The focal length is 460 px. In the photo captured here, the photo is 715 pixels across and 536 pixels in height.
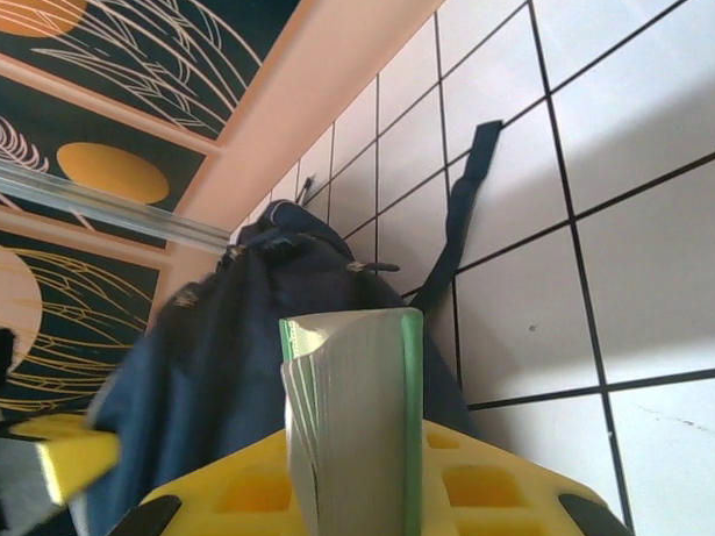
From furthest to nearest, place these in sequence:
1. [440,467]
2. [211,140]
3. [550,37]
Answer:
[211,140], [550,37], [440,467]

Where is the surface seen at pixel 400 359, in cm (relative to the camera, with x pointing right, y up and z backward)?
(0.6, -1.2, -6.1)

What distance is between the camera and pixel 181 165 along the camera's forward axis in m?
0.77

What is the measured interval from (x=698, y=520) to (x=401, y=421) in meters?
0.20

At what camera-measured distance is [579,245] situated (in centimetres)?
26.7

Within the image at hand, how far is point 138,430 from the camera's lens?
240mm

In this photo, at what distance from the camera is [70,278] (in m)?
0.80

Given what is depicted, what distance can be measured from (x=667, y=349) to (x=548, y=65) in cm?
21.4

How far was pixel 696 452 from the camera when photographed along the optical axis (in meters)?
0.19

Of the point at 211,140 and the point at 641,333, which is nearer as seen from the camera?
the point at 641,333

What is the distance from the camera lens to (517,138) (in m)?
0.33

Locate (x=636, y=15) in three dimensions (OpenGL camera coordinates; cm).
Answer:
(16.7, 15.1, -27.6)

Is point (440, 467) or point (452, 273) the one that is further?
point (452, 273)

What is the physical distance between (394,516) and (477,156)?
0.33 meters

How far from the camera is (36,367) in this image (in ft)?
2.39

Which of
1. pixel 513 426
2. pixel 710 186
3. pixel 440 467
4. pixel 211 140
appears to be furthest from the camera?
pixel 211 140

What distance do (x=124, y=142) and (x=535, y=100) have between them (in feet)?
2.09

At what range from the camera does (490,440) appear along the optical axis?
28.2 centimetres

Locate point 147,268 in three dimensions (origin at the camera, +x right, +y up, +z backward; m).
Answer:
(-0.405, 0.000, -0.881)

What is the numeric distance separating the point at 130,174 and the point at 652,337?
81.5 cm

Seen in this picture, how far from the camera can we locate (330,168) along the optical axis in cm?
59.9

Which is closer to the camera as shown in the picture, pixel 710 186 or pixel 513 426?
pixel 710 186

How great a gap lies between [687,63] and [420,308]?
0.22m
